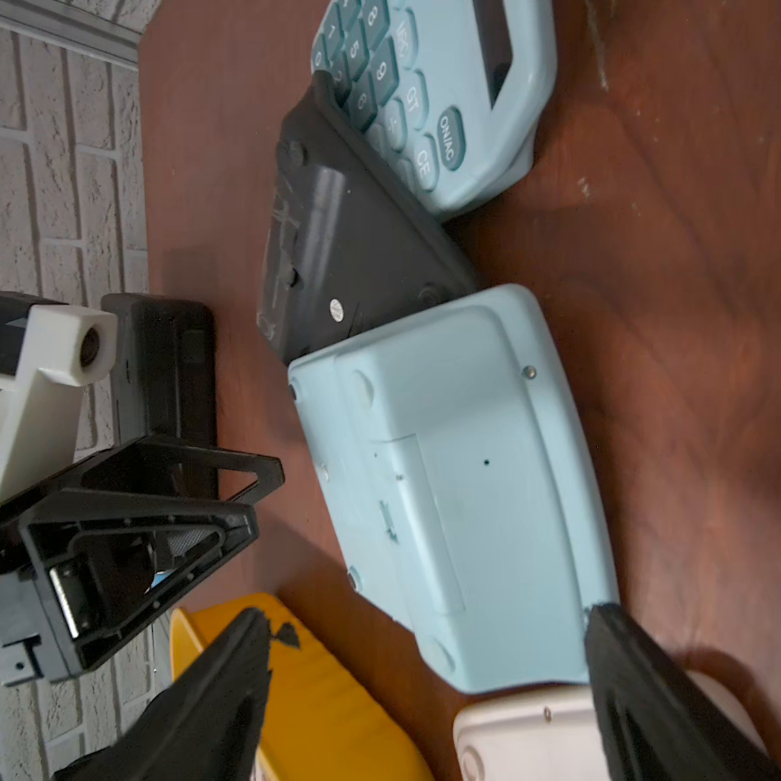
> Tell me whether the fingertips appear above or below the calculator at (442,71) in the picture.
below
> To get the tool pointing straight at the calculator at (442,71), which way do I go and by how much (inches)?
0.1 inches to the right, then 4.3 inches up
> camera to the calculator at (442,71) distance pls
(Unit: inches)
5.7 inches
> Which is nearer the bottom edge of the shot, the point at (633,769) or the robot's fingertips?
the point at (633,769)
